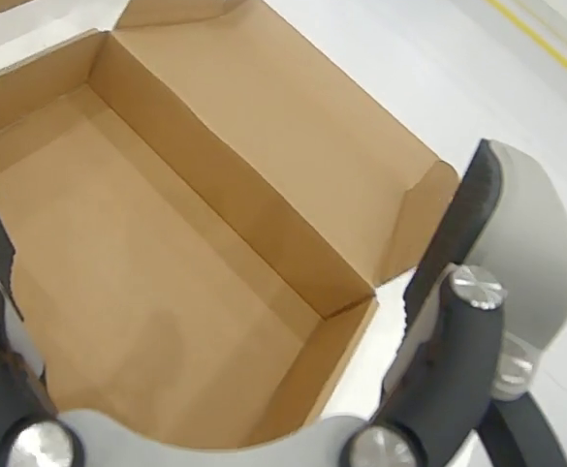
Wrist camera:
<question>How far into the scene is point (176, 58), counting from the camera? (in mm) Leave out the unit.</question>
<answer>405</answer>
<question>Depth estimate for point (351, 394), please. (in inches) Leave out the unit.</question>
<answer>16.6</answer>
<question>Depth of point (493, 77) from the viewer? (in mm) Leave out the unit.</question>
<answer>2296</answer>
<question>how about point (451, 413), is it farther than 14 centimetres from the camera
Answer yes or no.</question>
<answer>No.</answer>
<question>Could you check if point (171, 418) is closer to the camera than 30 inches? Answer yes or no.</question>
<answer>Yes.</answer>
